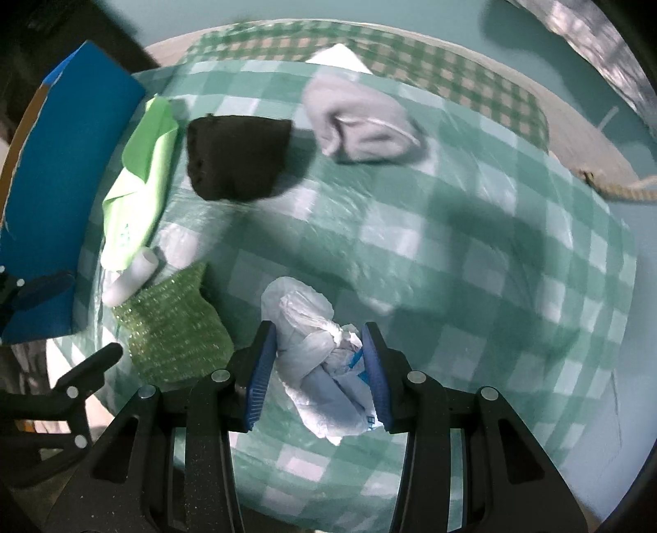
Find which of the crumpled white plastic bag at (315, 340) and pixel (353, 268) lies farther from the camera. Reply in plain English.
Pixel (353, 268) is deeper.
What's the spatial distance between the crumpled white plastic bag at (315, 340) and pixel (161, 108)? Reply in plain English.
Roughly 218 millimetres in a straight line.
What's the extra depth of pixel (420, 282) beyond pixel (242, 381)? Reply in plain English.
Pixel (420, 282) sits 72 millimetres further back.
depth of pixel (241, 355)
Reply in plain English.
About 87 millimetres from the camera.
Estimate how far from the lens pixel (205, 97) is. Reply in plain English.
173 millimetres or so.
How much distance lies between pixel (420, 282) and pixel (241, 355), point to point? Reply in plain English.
That's roughly 110 millimetres.
